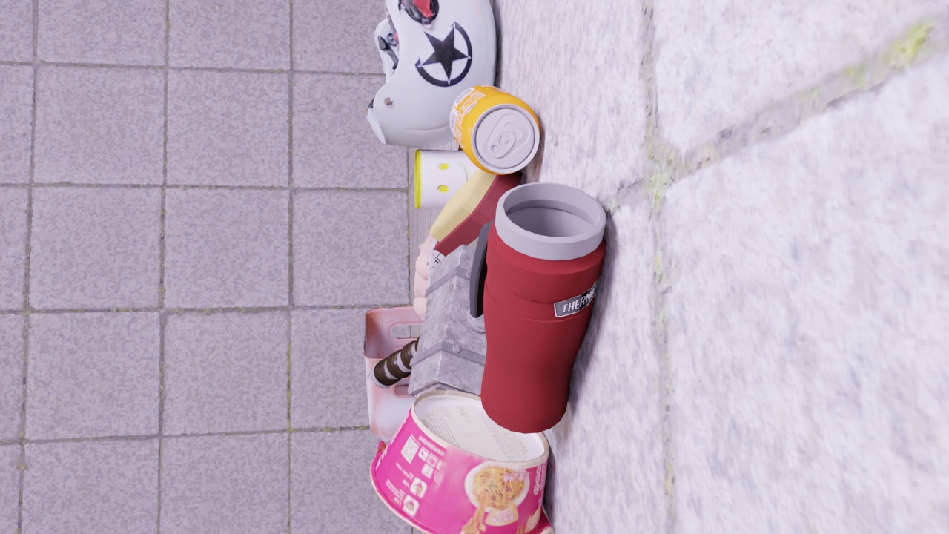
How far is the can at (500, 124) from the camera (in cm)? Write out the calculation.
Edge pixels: (450, 129), (540, 129)
Real span across the line of sight ≈ 9.5 cm
Span in the image = 540 - 450 = 90 px
Focal length ≈ 680 px
Depth = focal length * real span / span in the image = 680 * 9.5 / 90 = 71.8 cm
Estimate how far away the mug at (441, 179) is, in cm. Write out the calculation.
Edge pixels: (414, 169), (476, 169)
Real span across the line of sight ≈ 8.8 cm
Span in the image = 476 - 414 = 62 px
Depth = focal length * real span / span in the image = 680 * 8.8 / 62 = 96.5 cm
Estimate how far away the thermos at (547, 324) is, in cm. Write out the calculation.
Edge pixels: (555, 182), (499, 425)
Real span across the line of sight ≈ 19.8 cm
Span in the image = sqrt((555 - 499)^2 + (425 - 182)^2) = 249 px
Depth = focal length * real span / span in the image = 680 * 19.8 / 249 = 54.1 cm
